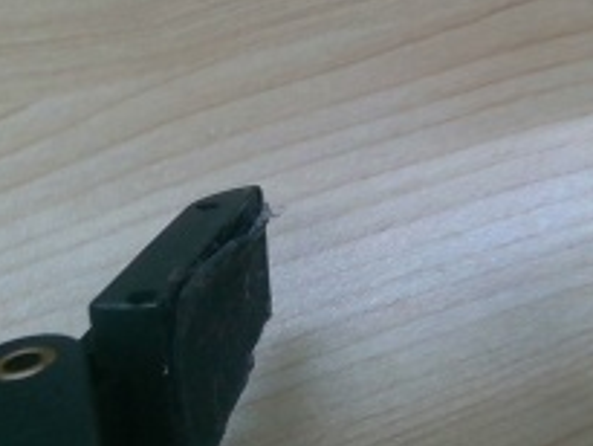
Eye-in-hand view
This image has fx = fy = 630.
which of the surface at x=493, y=369 and the surface at x=82, y=120 does the camera see from farther away -> the surface at x=82, y=120
Pick the nearer of the surface at x=415, y=363 and the surface at x=380, y=73. -> the surface at x=415, y=363
distance camera the surface at x=212, y=91 -> 14.9 centimeters
How far back from the lens is the surface at x=363, y=337? -> 11.8 centimeters
what is distance between the surface at x=588, y=195 and the surface at x=380, y=73 -> 5.6 centimeters
